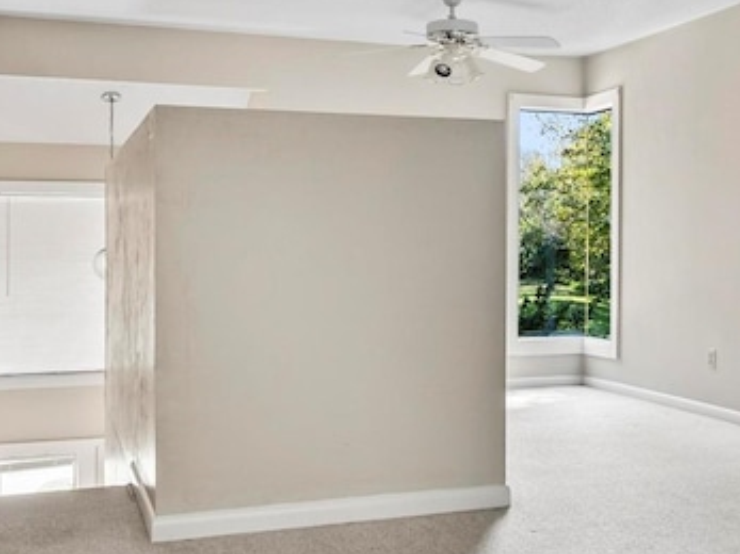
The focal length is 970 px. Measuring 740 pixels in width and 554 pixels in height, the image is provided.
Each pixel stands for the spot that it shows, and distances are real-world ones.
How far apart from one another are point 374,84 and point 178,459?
4.34m

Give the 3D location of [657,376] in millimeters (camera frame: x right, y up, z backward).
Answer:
(2035, -700, -6768)

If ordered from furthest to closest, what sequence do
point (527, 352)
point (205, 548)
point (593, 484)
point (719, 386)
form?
point (527, 352) > point (719, 386) > point (593, 484) > point (205, 548)

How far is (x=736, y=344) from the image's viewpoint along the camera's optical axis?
593cm

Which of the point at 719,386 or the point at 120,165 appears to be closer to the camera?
the point at 120,165

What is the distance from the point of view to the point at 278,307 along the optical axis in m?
3.67

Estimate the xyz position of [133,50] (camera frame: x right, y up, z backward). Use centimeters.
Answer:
(-163, 157, -677)

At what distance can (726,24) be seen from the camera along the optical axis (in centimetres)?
603

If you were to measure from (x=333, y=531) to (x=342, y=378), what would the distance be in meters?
0.57

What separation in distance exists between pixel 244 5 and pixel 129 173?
2.08 meters

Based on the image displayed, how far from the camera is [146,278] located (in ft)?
12.3

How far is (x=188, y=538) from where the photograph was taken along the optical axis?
11.5ft

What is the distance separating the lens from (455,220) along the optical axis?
153 inches

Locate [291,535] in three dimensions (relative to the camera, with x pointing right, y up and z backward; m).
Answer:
(-0.28, -0.94, -3.55)

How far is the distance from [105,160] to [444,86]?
2.75 m

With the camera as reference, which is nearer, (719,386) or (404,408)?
(404,408)

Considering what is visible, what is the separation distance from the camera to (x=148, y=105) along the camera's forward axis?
281 inches

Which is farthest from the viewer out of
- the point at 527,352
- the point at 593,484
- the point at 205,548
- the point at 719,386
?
the point at 527,352

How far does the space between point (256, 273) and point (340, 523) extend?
3.26 feet

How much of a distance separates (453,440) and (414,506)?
301 mm

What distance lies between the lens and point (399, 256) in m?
3.81

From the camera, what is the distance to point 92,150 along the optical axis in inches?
306

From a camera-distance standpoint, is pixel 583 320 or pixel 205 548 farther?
pixel 583 320
